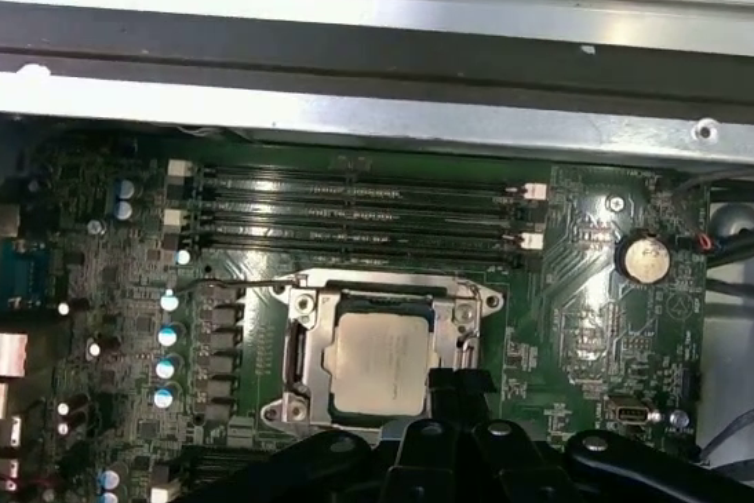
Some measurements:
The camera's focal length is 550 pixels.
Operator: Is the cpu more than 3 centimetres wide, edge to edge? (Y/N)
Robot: Y
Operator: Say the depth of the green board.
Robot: 24.7 centimetres
